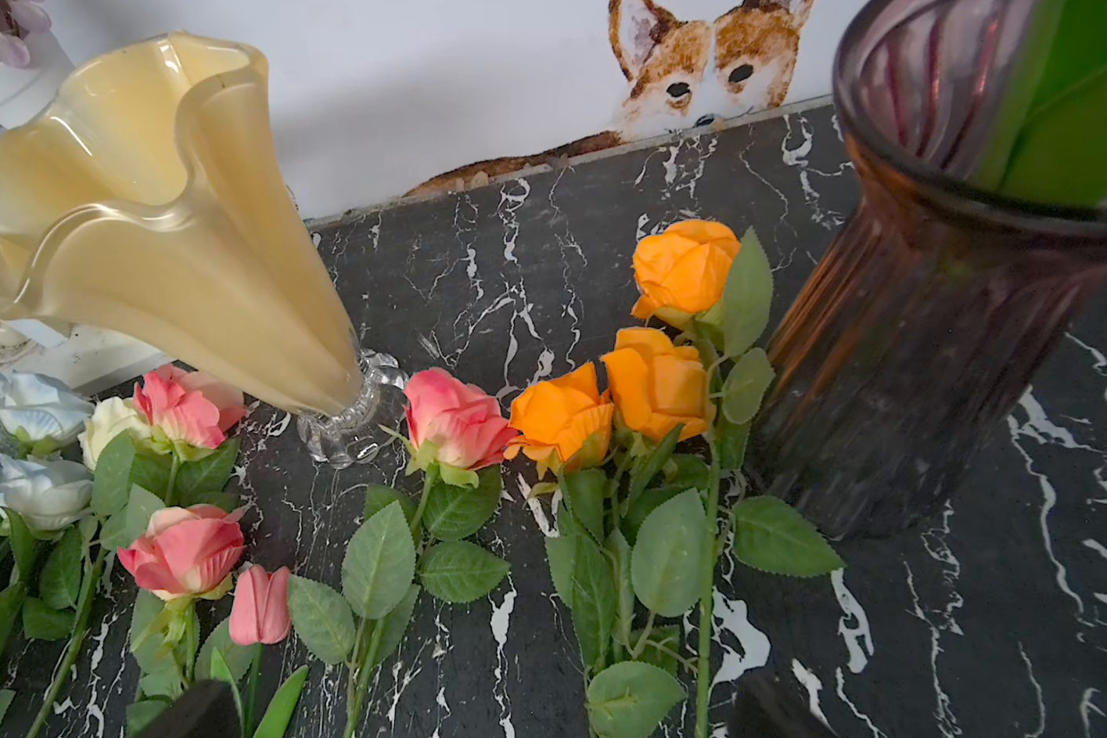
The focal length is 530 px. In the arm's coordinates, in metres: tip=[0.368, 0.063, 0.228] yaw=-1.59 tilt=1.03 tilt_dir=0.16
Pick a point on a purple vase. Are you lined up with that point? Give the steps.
Purple vase: pixel (935, 336)
Where the gripper would land if it went straight down: (600, 728)
Offset right in the picture ≈ 0.124 m
Offset up in the picture ≈ 0.095 m
Picture right, in the arm's axes = (cos(yaw), sin(yaw)) = (cos(-1.59), sin(-1.59)) = (-0.019, -1.000)
Picture up, in the arm's axes = (-sin(yaw), cos(yaw)) = (1.000, -0.019)
Move = offset right * picture right + offset up * picture up = 0.124 * (-0.019, -1.000) + 0.095 * (1.000, -0.019) = (0.093, -0.126) m
Goal = tip + move = (0.368, 0.063) + (0.093, -0.126) = (0.461, -0.063) m
Length of the move = sqrt(0.093^2 + (-0.126)^2) = 0.157 m
Lined up (within 0.02 m)? 0.157 >= 0.02, so no
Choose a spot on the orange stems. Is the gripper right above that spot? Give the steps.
Orange stems: pixel (703, 660)
Where the gripper would land if it went straight down: (600, 728)
Offset right in the picture ≈ 0.051 m
Offset up in the picture ≈ 0.027 m
Picture right, in the arm's axes = (cos(yaw), sin(yaw)) = (cos(-1.59), sin(-1.59)) = (-0.019, -1.000)
Picture up, in the arm's axes = (-sin(yaw), cos(yaw)) = (1.000, -0.019)
Move = offset right * picture right + offset up * picture up = 0.051 * (-0.019, -1.000) + 0.027 * (1.000, -0.019) = (0.026, -0.052) m
Goal = tip + move = (0.368, 0.063) + (0.026, -0.052) = (0.394, 0.011) m
Length of the move = sqrt(0.026^2 + (-0.052)^2) = 0.058 m
Lined up (within 0.02 m)? 0.058 >= 0.02, so no
